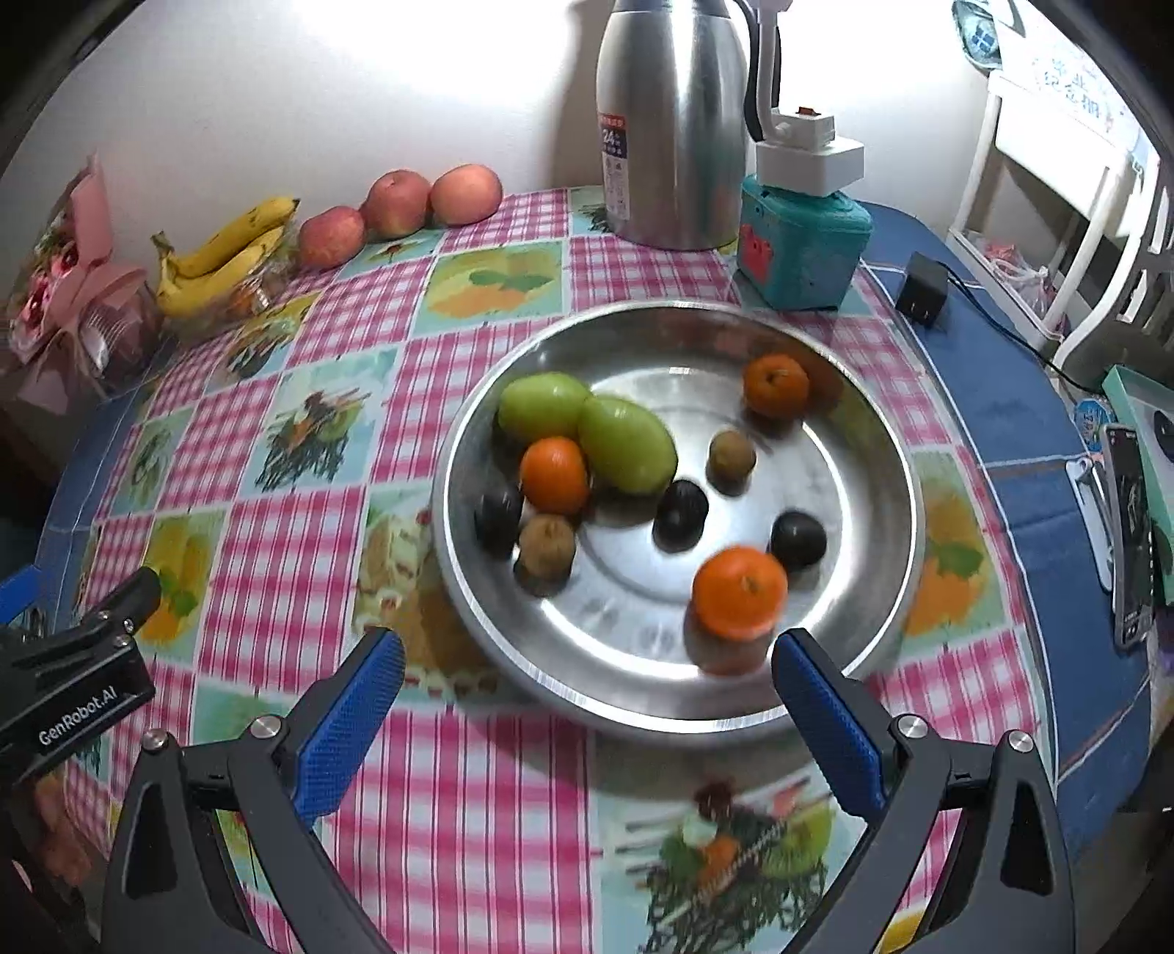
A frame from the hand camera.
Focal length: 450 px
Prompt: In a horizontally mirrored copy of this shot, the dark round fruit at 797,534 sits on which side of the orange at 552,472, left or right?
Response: left

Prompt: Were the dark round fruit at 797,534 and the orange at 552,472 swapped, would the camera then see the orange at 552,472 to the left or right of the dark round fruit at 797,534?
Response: right

